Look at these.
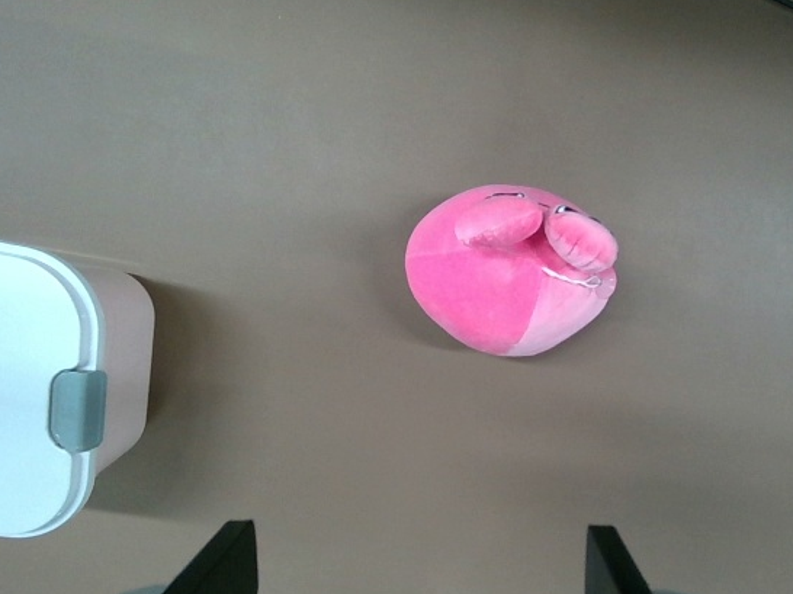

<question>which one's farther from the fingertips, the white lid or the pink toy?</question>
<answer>The white lid</answer>
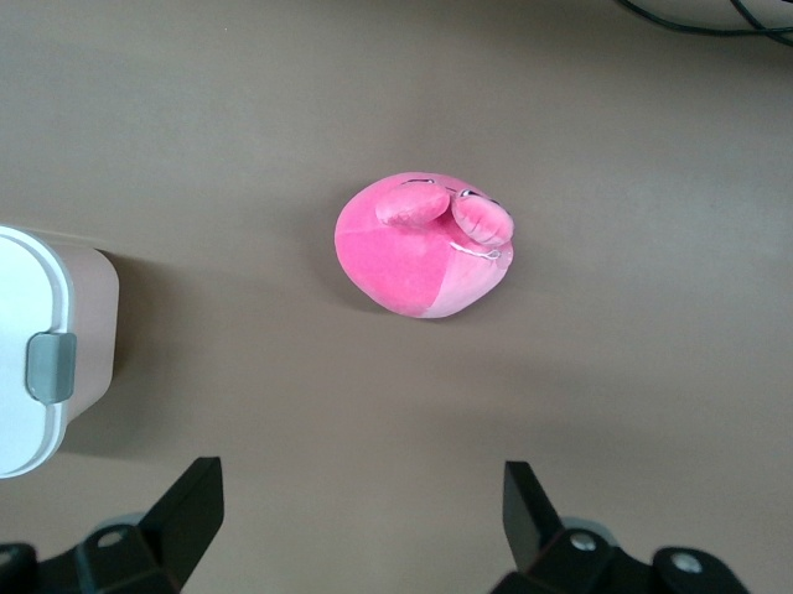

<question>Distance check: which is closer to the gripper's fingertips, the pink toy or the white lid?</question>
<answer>The pink toy</answer>
